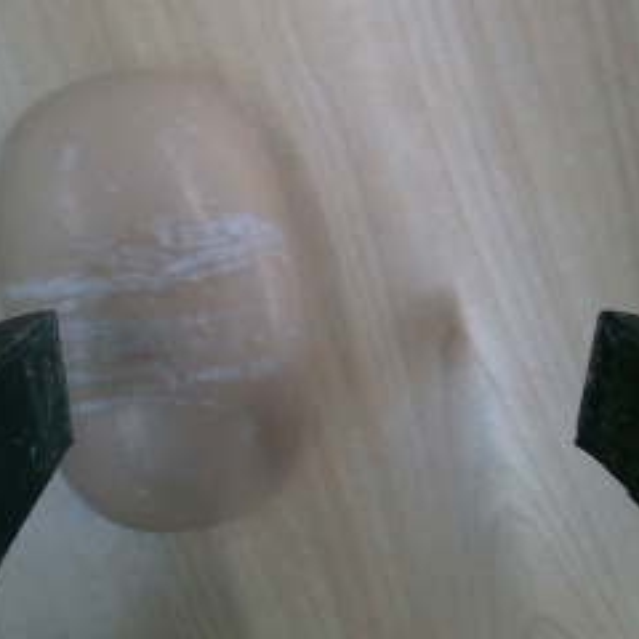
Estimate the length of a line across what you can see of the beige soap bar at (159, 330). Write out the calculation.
True size ≈ 9.6 cm
Opposite edges: (117, 76), (192, 527)
Apparent size = √((192 - 117)² + (527 - 76)²) = 457 px
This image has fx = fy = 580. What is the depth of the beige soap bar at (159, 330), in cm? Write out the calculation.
Distance from the camera = focal length × true size / apparent size = 580 × 9.6 / 457 = 12.2 cm
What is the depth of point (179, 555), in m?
0.136
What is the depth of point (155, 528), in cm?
12.5
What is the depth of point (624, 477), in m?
0.084
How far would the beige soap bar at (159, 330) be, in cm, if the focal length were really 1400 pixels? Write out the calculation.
Distance from the camera = focal length × true size / apparent size = 1400 × 9.6 / 457 = 29.4 cm
